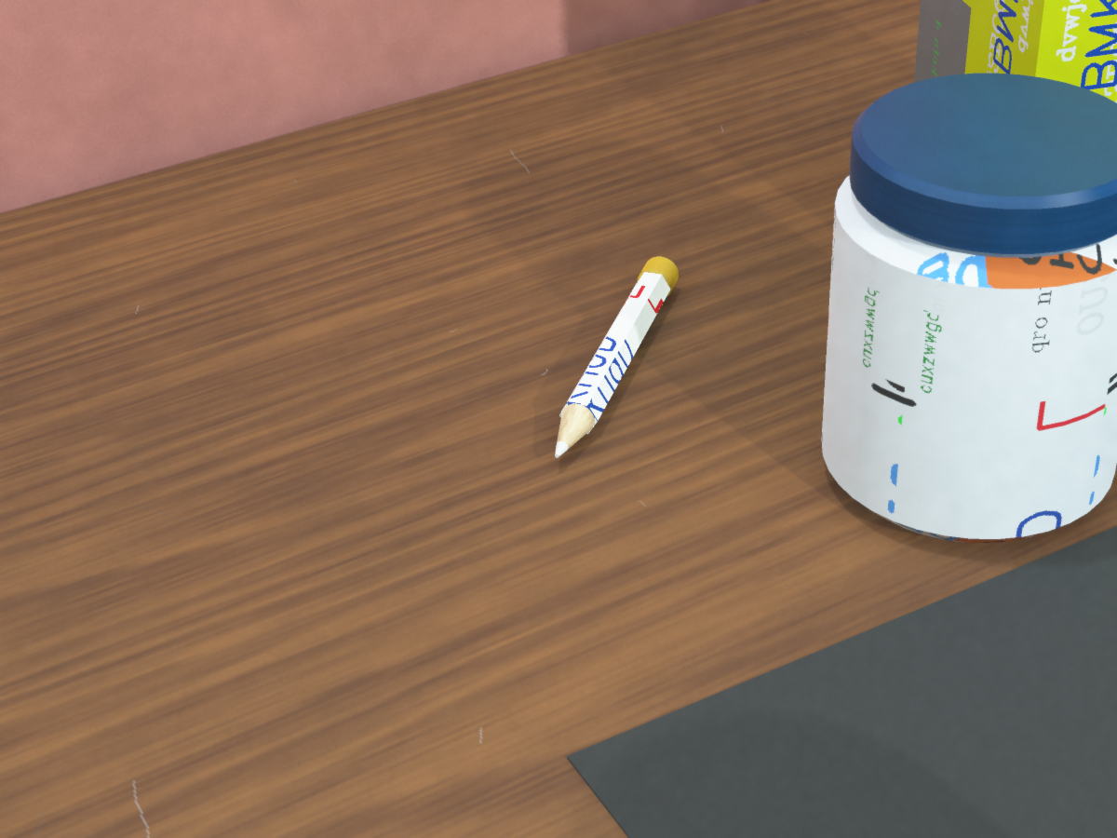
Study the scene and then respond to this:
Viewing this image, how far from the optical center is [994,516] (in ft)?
1.421

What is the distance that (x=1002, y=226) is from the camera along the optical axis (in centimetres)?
39.3

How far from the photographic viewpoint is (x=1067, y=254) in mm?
400

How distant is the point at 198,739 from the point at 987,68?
10.83 inches

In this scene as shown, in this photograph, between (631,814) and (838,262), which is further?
(838,262)

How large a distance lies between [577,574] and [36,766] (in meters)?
0.132

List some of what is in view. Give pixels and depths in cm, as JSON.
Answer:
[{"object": "jar", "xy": [975, 307], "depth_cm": 40.2}]

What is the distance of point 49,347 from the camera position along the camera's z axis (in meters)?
0.535

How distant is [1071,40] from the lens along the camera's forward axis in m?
0.468

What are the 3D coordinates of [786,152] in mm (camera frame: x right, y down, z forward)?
(77, -91, 622)

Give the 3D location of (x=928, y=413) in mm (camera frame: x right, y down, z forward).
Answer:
(85, -1, 422)

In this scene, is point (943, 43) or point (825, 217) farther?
point (825, 217)

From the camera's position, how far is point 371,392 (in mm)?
509

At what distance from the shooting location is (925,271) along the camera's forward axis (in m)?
0.403

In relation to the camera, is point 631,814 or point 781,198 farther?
point 781,198

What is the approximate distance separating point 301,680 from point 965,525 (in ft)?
0.527

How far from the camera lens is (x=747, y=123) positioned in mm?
641

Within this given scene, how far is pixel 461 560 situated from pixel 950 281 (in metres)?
0.136
